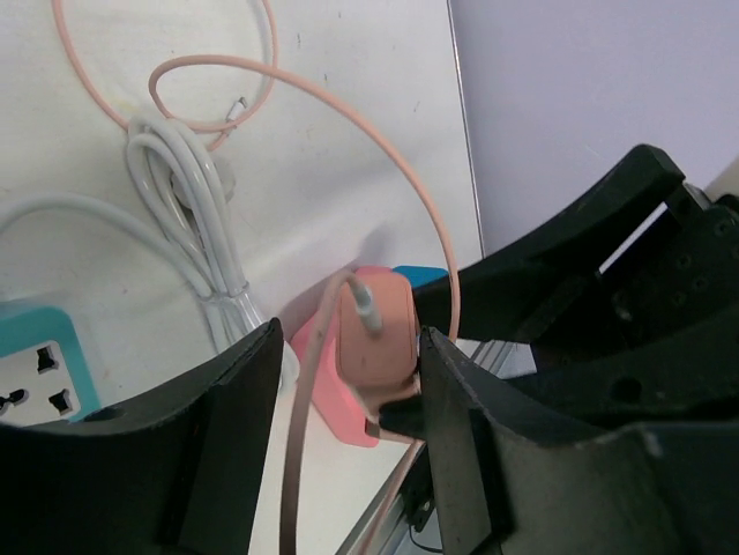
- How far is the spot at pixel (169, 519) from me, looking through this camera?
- The spot at pixel (169, 519) sits 6.9 cm from the camera.
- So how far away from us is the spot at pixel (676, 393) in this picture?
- The range from the camera to the spot at pixel (676, 393) is 11.8 cm.
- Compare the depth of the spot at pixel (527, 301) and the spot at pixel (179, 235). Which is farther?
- Checking the spot at pixel (527, 301) against the spot at pixel (179, 235), the farther from the camera turns out to be the spot at pixel (179, 235).
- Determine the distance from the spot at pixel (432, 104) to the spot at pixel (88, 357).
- The distance from the spot at pixel (432, 104) to the spot at pixel (88, 357) is 42.5 cm.
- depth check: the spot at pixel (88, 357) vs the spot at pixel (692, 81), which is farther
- For the spot at pixel (88, 357) versus the spot at pixel (692, 81), the deeper object is the spot at pixel (692, 81).
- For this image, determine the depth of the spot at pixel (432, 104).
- The distance between the lens and the spot at pixel (432, 104) is 50.5 cm.
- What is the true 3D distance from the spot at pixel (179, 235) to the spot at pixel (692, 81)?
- The real-world distance between the spot at pixel (179, 235) and the spot at pixel (692, 81) is approximately 57.0 cm.
